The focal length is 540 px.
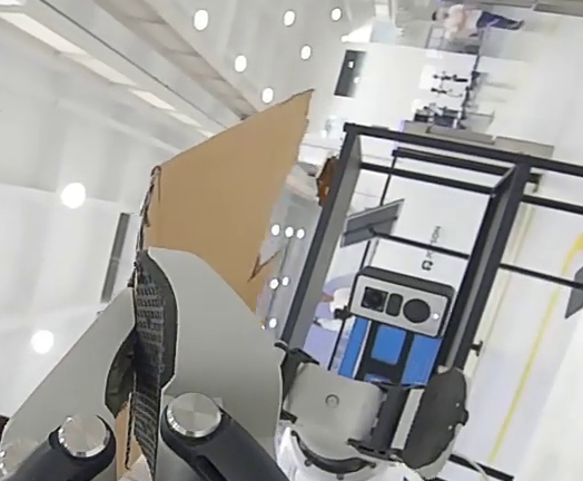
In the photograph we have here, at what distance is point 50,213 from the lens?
14.305 feet

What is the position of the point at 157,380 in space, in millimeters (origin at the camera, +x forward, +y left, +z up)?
(103, 28, -29)

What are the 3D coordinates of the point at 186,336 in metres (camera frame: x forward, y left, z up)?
(0.099, 0.021, -0.019)

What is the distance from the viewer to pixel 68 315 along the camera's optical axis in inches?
183.92

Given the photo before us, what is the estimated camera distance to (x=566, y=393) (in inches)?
23.69

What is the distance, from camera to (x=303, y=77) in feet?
20.287

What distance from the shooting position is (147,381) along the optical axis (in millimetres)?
107

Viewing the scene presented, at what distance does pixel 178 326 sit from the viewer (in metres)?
0.100

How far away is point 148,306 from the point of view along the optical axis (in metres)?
0.109

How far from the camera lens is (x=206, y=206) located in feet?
0.504

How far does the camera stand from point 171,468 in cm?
8.5
